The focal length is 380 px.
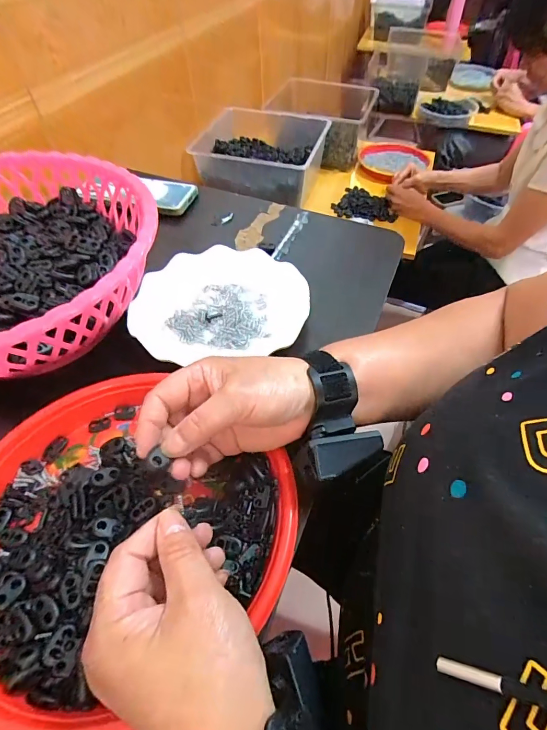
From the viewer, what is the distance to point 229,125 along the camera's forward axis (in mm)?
1059

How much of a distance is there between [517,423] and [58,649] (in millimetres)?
292

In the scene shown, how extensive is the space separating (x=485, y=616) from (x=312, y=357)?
18.8cm

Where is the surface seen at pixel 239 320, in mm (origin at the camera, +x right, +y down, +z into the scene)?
(-36, -48, 416)

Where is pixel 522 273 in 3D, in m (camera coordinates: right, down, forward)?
(0.594, -0.218, 0.857)

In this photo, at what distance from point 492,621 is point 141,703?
0.152 metres

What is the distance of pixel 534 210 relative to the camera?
2.459 ft

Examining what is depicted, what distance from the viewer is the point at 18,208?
1.522ft

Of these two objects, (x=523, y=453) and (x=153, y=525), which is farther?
(x=153, y=525)

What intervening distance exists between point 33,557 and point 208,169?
85.0 centimetres

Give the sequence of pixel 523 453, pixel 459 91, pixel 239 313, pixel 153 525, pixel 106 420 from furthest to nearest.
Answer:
1. pixel 459 91
2. pixel 239 313
3. pixel 106 420
4. pixel 153 525
5. pixel 523 453

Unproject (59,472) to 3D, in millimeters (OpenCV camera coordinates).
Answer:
(-171, 88, 321)

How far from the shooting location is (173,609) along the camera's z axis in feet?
0.592

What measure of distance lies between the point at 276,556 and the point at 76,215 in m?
0.416

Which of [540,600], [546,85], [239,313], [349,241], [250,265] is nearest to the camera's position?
[540,600]

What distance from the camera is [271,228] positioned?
0.541m

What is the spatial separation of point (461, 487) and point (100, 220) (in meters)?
0.449

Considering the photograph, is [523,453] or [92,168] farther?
[92,168]

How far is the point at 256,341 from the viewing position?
0.401 meters

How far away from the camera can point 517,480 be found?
167 millimetres

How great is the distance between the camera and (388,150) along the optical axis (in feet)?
3.817

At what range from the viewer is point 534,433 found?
0.570 feet
